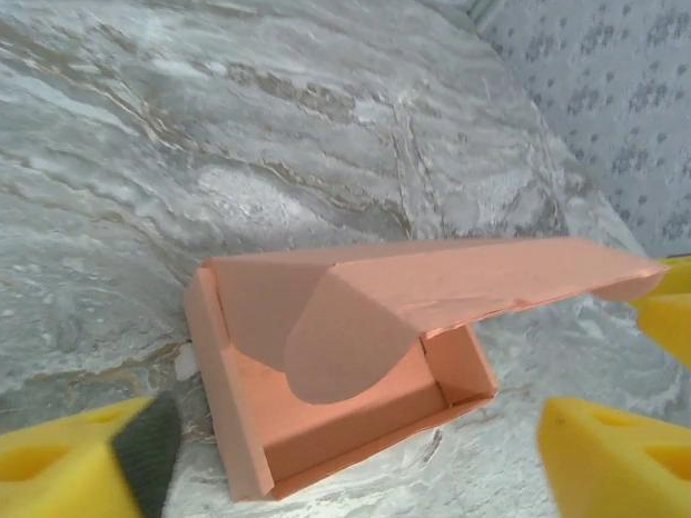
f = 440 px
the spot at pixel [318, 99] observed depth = 38.3cm.
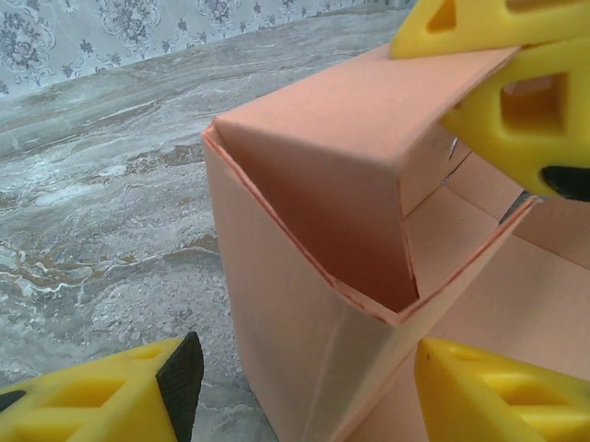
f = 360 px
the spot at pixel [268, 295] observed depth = 7.6cm.
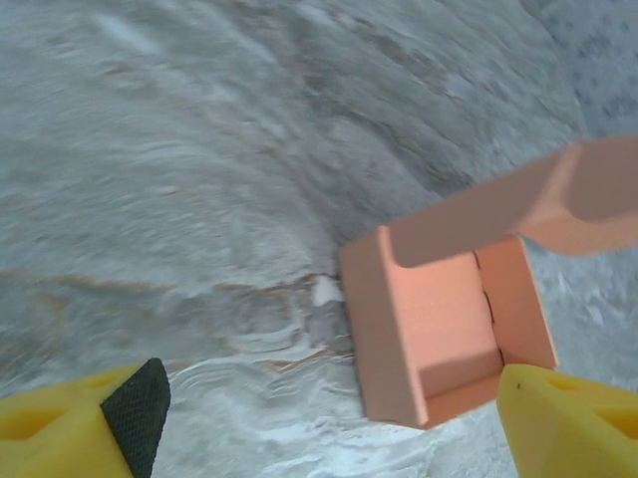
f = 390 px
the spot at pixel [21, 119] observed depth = 16.8cm.
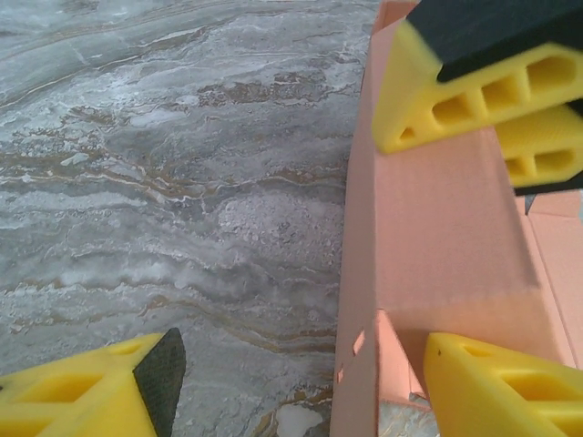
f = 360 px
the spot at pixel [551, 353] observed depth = 8.4cm.
